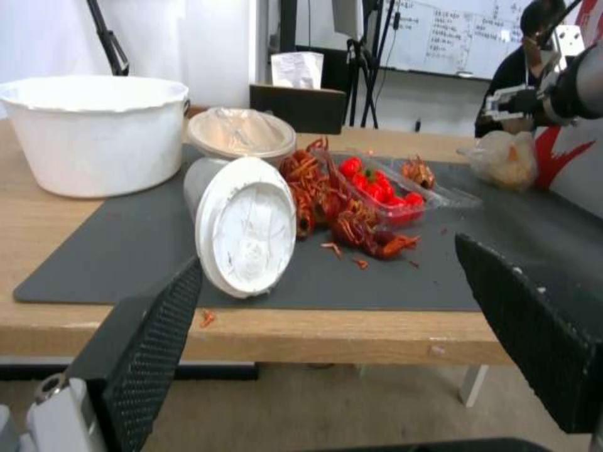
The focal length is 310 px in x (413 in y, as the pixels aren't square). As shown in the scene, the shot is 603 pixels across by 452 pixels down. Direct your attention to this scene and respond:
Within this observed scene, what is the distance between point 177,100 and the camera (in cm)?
41.6

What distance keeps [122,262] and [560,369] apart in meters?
0.345

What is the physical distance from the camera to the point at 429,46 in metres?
2.576

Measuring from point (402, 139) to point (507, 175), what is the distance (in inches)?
11.60

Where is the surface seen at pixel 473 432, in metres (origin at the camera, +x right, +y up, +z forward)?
(0.616, -0.541, 1.087)

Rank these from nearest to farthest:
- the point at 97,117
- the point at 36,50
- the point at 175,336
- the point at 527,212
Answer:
the point at 175,336, the point at 97,117, the point at 527,212, the point at 36,50

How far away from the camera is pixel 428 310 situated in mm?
293

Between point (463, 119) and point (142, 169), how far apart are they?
3368 mm

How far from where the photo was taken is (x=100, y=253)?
32.2 cm

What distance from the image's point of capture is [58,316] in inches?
10.01

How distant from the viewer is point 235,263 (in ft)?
0.892

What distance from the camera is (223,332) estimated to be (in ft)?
0.841

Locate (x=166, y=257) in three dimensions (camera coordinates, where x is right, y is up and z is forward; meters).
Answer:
(-0.144, -0.022, 0.329)

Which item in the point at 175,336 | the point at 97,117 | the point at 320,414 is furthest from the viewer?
the point at 320,414

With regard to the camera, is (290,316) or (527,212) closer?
(290,316)

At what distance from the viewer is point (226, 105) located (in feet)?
2.613

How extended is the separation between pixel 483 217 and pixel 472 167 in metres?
0.160

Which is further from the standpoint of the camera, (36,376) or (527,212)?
(36,376)

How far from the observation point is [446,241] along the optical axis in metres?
0.397

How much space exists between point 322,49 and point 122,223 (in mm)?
2566

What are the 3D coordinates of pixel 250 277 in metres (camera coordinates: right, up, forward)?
(-0.045, -0.032, 0.273)

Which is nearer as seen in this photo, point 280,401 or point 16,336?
point 16,336

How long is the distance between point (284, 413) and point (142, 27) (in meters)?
0.977
